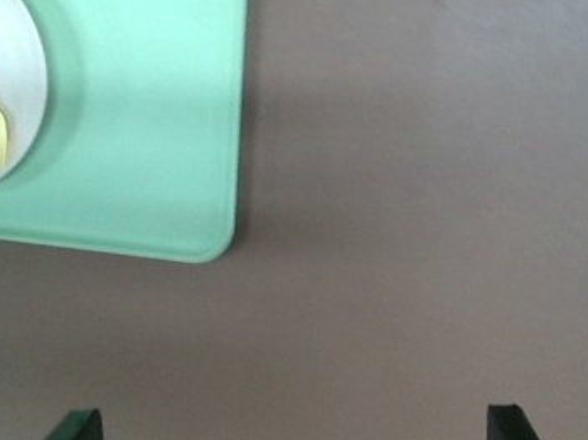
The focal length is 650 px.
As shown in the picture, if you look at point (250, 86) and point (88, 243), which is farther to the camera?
point (88, 243)

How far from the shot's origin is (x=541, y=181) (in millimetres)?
475

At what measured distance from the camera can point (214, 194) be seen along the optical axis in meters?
0.523

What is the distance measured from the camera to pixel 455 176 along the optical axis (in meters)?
0.486

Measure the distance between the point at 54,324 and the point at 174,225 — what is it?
5.76 inches

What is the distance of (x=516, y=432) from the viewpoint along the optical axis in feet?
0.433

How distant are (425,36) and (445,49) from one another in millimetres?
18

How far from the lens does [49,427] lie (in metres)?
0.608

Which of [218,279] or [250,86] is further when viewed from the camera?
[218,279]

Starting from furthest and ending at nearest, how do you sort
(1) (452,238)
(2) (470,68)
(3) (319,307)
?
(3) (319,307) → (1) (452,238) → (2) (470,68)

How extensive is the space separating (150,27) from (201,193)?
0.438 ft

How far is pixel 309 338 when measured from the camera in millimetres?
540

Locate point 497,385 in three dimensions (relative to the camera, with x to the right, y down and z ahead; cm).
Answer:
(16.3, 13.2, 51.9)

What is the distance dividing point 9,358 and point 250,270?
0.779 feet

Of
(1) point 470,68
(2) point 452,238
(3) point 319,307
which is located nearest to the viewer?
(1) point 470,68

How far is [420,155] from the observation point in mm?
487

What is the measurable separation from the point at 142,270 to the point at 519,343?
31.1cm

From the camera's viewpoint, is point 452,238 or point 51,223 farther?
point 51,223

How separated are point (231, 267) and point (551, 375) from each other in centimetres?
26.9

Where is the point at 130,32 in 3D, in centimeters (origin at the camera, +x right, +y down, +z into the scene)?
(-12.6, -14.5, 50.5)

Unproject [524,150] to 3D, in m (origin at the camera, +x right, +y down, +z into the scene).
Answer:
(0.172, -0.051, 0.472)

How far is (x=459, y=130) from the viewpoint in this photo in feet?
1.567

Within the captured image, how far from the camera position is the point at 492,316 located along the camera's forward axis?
50.6 centimetres
